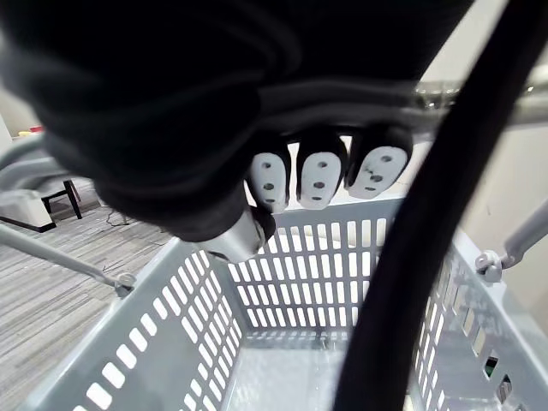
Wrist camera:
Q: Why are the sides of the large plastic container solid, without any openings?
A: They are not solid; they have openings.
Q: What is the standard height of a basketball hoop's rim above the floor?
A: Ten feet, or about 3.05 metres.
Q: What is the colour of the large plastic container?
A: Grey.
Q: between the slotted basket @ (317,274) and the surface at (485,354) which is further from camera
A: the slotted basket @ (317,274)
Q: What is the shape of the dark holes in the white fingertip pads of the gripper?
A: Round.
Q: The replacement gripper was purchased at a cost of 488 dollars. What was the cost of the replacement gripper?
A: The replacement gripper cost 488 dollars.
